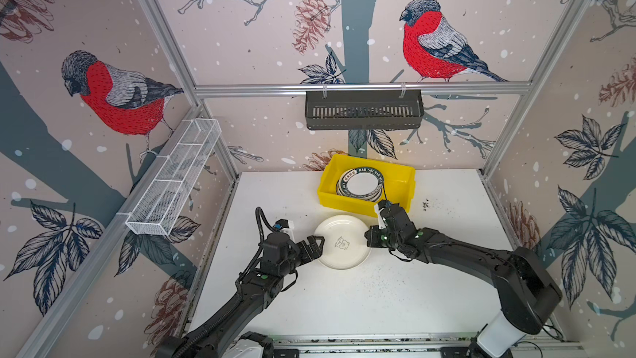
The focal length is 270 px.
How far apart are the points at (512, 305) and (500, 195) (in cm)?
84.6
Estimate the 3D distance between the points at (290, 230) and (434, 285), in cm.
51.3
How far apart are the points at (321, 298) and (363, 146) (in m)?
0.673
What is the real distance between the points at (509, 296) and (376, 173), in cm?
74.8
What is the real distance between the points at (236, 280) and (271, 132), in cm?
70.1
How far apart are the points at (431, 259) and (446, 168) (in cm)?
76.3
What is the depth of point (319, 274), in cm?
92.8
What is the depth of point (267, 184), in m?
1.234
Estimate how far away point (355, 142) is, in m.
1.185
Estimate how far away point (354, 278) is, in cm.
91.4
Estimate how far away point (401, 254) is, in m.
0.972
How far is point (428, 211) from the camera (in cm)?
111.1
